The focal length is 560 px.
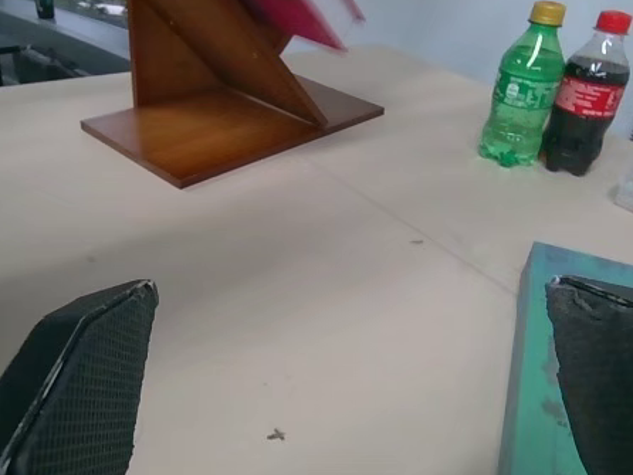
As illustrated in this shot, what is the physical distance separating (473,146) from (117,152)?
0.372m

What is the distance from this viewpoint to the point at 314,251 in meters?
0.414

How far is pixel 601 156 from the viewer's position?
0.619 metres

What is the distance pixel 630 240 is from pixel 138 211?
1.347 ft

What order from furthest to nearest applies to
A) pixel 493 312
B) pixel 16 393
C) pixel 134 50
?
pixel 134 50, pixel 493 312, pixel 16 393

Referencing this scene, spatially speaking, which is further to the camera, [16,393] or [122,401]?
[122,401]

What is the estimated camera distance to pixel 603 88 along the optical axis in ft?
1.719

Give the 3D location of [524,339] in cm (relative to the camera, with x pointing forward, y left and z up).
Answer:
(32.0, -11.8, -5.8)

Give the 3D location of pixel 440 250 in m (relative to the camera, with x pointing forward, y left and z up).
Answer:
(0.433, -0.096, -0.010)

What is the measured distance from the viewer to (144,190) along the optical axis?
0.467m

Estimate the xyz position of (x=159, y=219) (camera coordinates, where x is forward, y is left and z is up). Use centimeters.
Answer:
(43.2, 12.3, 1.4)

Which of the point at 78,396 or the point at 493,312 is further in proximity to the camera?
the point at 493,312

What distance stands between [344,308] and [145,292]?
27.1 cm

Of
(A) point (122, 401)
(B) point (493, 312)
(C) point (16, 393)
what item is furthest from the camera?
(B) point (493, 312)

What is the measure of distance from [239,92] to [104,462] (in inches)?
24.36

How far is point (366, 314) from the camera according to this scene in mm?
361

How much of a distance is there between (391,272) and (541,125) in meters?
0.266

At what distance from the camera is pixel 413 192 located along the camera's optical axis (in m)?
0.510

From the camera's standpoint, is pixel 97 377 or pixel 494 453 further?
pixel 494 453

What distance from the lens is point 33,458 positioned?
0.059 m

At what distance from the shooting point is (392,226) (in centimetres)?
45.7

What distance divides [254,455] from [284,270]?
15.1 cm

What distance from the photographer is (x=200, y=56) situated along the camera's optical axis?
0.614 metres
